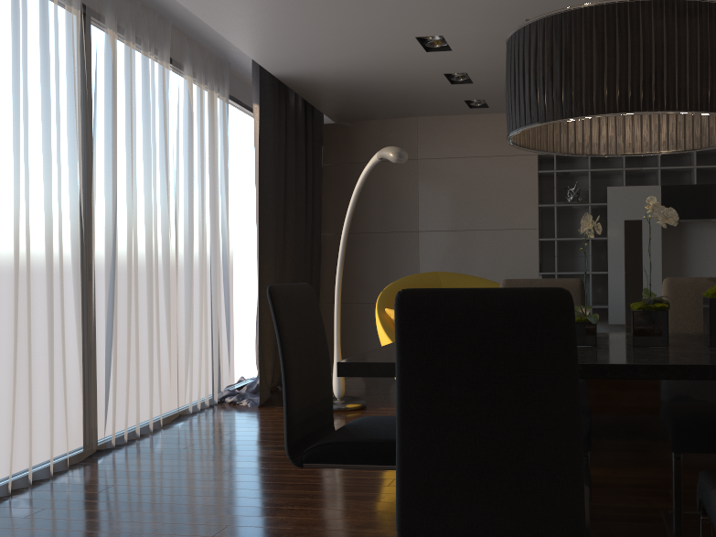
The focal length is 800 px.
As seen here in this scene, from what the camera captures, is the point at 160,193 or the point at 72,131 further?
the point at 160,193

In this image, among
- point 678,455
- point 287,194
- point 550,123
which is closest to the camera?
point 550,123

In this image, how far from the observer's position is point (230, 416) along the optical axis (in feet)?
19.1

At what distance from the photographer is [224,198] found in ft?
21.6

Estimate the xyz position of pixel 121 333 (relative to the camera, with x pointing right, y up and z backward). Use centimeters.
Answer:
(-138, -38, -498)

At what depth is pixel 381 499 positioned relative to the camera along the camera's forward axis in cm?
354

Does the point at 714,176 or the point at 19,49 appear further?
the point at 714,176

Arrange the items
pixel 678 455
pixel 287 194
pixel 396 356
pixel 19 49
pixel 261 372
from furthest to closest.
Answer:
pixel 287 194 → pixel 261 372 → pixel 19 49 → pixel 678 455 → pixel 396 356

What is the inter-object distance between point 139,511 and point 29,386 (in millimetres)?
923

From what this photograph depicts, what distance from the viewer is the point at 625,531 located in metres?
2.39

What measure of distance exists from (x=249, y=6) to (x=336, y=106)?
272 cm

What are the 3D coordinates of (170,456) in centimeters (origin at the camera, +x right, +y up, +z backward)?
(-102, -104, -460)

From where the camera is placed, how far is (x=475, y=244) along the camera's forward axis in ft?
24.9

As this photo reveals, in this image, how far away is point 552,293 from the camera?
1.58 metres

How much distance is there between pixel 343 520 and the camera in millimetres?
3271

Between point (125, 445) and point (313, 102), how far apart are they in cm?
350

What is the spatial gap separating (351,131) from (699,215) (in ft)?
11.3

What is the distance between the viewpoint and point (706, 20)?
2038 millimetres

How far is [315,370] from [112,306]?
2.37 meters

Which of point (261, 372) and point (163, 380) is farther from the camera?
point (261, 372)

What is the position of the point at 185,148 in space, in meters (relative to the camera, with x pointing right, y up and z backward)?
(-1.19, 0.84, -5.88)

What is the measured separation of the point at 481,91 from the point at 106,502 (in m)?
4.38

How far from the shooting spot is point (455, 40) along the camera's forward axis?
205 inches
